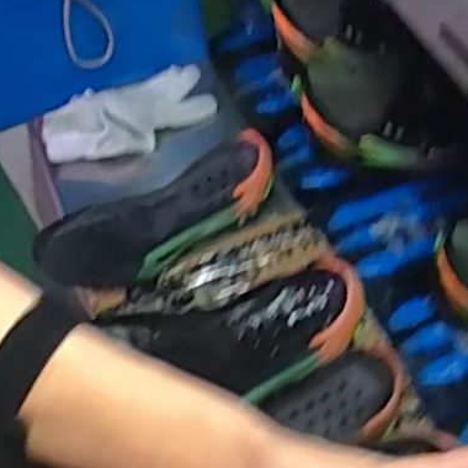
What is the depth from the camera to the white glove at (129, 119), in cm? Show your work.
Opposite edges: (42, 143), (212, 95)
Actual span parallel to the image plane ≈ 20.7 cm
Apparent span = √((212 - 42)² + (143 - 95)²) = 177 px
Focal length ≈ 740 px
Depth = focal length · actual span / apparent span = 740 · 20.7 / 177 = 86.5 cm
